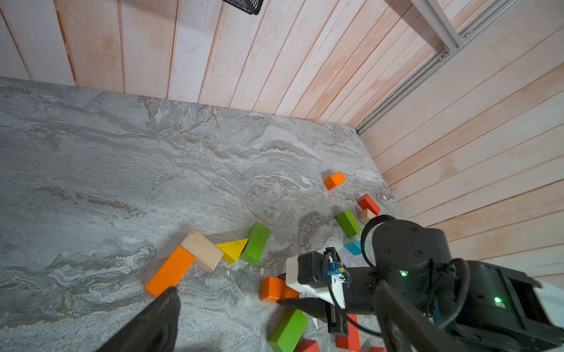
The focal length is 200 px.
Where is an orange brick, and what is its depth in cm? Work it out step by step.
Pixel: (173, 269)
Edge pixels: (161, 266), (179, 280)
Apparent size = √((179 − 161)² + (280 − 266)²) = 23 px
True size ≈ 2.8 cm
Distance from the camera = focal length × true size / apparent size = 200 × 2.8 / 23 = 24.3 cm
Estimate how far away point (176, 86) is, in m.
0.40
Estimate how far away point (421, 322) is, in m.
0.07
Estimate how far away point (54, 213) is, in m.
0.25
